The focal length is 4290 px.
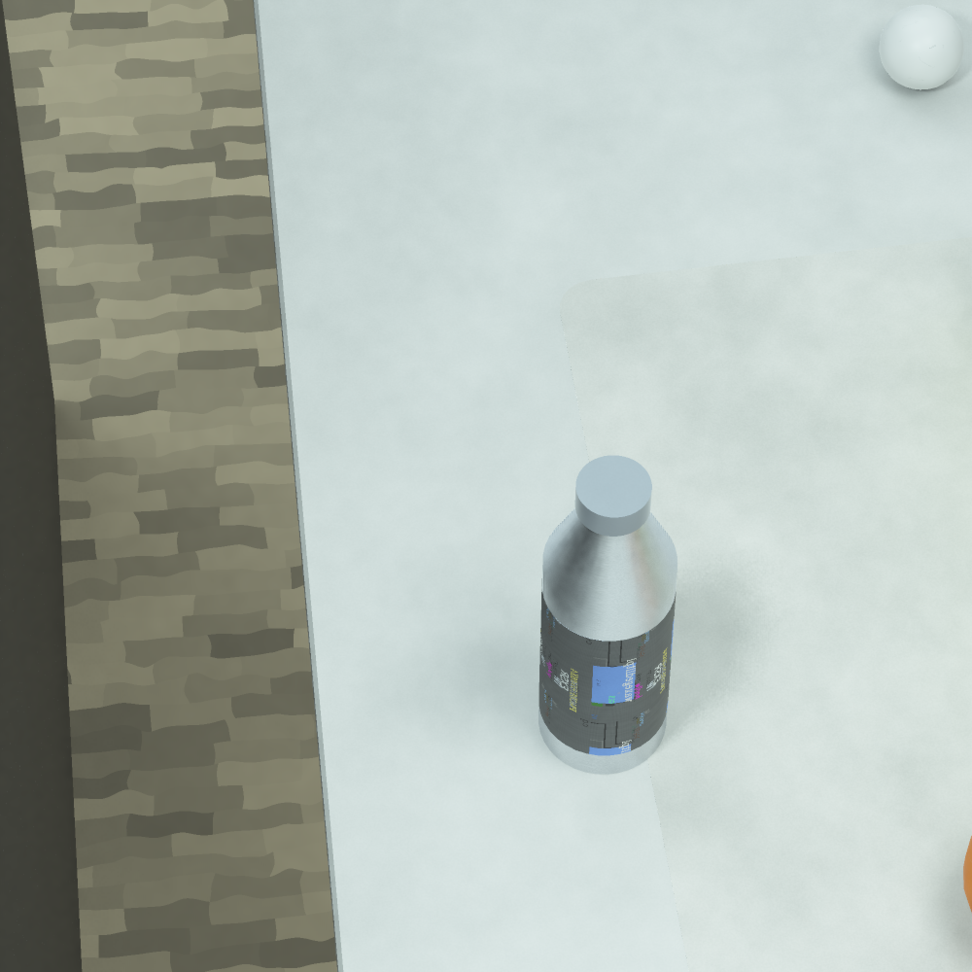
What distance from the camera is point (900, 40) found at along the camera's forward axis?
2.000 metres

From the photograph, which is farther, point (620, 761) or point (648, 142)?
point (648, 142)

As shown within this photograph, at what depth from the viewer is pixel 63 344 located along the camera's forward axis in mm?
2780

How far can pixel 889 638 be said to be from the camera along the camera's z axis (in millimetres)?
1848

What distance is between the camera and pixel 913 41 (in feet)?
6.552

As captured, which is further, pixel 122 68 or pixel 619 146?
pixel 122 68

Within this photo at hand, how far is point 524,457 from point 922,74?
27.7cm

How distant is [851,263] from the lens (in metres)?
1.966

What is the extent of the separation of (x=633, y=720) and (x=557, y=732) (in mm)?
37

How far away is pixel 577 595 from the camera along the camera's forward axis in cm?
170.9

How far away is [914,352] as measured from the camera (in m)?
1.937

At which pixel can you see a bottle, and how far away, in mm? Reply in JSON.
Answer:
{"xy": [607, 623], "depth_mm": 1714}

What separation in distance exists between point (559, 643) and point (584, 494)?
0.086 meters

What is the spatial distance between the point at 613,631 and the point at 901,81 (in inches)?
16.12

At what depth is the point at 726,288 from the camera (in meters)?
1.958

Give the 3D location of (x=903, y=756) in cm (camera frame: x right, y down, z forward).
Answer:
(17.6, 11.4, 181.3)

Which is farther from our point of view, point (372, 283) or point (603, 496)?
point (372, 283)

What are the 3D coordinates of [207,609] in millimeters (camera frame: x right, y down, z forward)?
(-173, 77, 2662)
